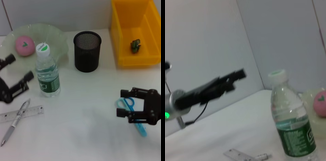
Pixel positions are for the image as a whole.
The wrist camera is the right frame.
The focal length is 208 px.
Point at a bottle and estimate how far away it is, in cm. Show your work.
Pixel: (293, 132)
Edge pixels: (274, 123), (307, 115)
Apparent size = √((307 − 274)² + (123 − 115)²) = 34 px
True size ≈ 5.8 cm
Distance from the camera = focal length × true size / apparent size = 208 × 5.8 / 34 = 35.5 cm
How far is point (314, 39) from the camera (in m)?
0.600
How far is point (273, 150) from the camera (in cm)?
46.7
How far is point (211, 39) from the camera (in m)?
0.862
